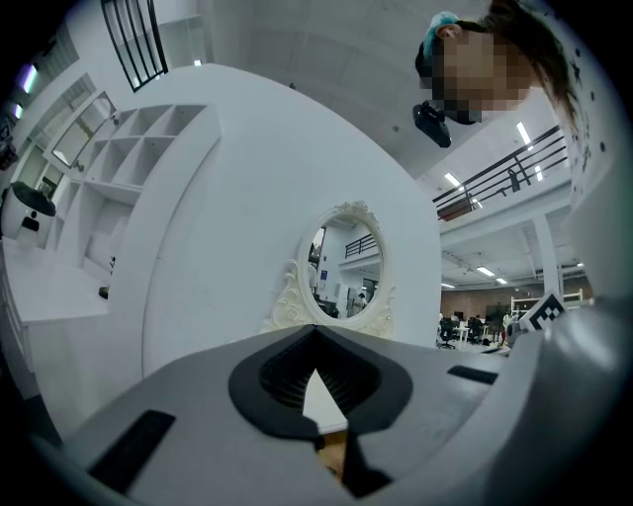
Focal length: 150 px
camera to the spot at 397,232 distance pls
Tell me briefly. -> Roughly 0.947 meters from the viewpoint.
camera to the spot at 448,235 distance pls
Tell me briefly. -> Roughly 2.714 meters from the viewpoint.
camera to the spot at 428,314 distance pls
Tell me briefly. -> Roughly 0.902 meters from the viewpoint.
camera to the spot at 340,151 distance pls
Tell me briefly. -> Roughly 0.970 meters from the viewpoint.
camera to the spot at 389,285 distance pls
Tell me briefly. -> Roughly 0.802 meters from the viewpoint.
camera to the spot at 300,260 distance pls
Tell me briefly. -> Roughly 0.692 meters from the viewpoint.
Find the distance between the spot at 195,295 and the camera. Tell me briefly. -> About 0.582 meters.
